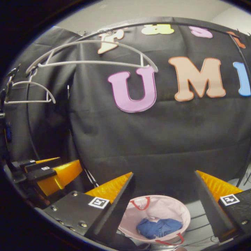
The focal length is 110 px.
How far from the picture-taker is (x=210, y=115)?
20.12 inches

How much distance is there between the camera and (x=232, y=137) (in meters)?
0.476

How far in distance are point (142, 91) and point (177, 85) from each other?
20.1 cm

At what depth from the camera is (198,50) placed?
44.8 cm

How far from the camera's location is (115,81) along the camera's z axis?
640 millimetres

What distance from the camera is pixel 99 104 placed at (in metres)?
0.706

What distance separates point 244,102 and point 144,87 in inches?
28.07

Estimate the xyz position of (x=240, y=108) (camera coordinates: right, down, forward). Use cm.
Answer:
(73.7, -14.7, 44.0)

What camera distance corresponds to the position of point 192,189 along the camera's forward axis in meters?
0.596

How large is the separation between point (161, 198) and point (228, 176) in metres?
0.642

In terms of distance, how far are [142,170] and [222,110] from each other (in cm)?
66.4

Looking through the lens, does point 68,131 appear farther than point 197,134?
Yes

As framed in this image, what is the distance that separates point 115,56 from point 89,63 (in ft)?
0.567

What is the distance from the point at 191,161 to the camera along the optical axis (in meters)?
0.561

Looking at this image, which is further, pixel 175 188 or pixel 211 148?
pixel 175 188

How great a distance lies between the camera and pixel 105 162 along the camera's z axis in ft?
2.344

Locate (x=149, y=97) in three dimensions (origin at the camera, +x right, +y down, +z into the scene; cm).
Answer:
(12.7, -17.5, 60.1)

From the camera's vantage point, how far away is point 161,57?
52.2 centimetres

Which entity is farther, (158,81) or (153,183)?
(153,183)

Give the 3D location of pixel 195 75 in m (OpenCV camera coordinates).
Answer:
(0.370, -0.332, 0.484)

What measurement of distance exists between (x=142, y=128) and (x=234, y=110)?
629mm
